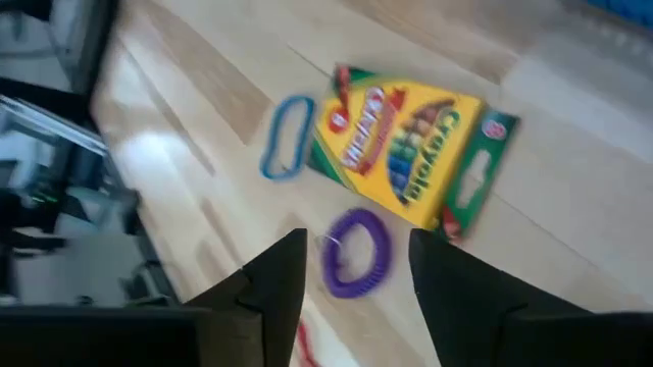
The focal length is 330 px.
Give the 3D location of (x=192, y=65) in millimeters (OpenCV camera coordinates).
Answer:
(-145, -128, 357)

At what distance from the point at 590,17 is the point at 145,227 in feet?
1.48

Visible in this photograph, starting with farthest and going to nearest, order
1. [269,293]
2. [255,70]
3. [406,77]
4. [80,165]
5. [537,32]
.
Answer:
[80,165], [255,70], [406,77], [537,32], [269,293]

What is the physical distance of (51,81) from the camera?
1.863 ft

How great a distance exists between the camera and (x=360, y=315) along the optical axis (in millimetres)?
210

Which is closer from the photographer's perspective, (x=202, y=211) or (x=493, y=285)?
(x=493, y=285)

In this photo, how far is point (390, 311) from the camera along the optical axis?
19.7cm

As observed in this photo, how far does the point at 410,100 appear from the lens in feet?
0.60

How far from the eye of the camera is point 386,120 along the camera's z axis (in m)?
0.19

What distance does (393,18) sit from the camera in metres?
0.20

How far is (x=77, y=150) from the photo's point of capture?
1.958 feet

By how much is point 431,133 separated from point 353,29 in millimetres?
99

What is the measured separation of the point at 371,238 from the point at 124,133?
425 millimetres

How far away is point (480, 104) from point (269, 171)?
165 millimetres

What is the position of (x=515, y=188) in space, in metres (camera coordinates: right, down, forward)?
(0.091, 0.002, 0.158)

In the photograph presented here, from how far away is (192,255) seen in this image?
340mm
